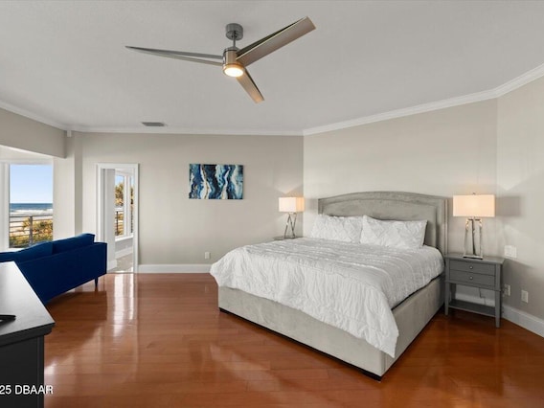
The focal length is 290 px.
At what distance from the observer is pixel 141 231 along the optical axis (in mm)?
5430

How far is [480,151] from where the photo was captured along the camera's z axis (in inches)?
136

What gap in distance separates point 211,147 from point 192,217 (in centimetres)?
138

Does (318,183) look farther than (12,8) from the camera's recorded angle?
Yes

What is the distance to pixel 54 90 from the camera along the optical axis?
3.64 meters

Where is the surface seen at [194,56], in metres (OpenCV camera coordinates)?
(-0.56, -1.08, 2.12)

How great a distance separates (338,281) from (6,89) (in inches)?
177

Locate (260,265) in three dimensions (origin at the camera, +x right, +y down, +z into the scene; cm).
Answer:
(-11, 65, 305)

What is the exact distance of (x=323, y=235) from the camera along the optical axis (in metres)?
4.43

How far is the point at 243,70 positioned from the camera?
215cm

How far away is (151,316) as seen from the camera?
11.2 ft

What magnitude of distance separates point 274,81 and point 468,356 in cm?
329

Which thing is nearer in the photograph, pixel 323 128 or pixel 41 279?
pixel 41 279

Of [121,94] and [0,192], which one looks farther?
[0,192]

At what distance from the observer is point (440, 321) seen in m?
3.18

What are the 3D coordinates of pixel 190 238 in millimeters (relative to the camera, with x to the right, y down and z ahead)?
(-1534, 658, 5474)

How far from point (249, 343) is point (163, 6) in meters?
2.86

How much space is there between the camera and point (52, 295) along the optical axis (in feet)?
11.9

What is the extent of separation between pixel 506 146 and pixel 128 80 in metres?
4.36

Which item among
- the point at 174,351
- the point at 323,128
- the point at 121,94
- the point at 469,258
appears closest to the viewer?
the point at 174,351

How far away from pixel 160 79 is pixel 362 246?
3.13 m

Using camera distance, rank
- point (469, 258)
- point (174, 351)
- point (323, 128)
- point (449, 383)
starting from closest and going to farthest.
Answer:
point (449, 383) → point (174, 351) → point (469, 258) → point (323, 128)

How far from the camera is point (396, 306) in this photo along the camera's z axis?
7.86ft
